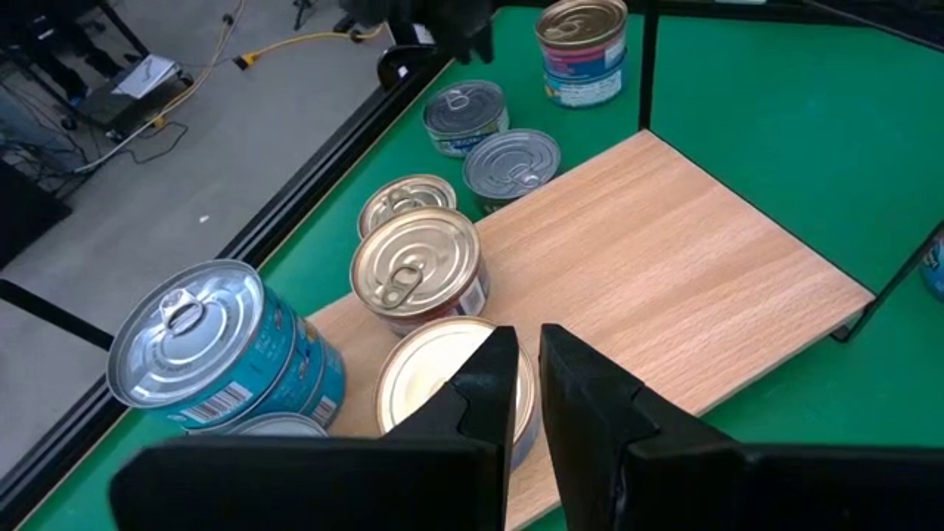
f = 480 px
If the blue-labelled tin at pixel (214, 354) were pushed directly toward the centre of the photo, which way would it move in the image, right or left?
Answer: Right.
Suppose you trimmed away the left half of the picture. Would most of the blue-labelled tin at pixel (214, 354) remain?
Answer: No.
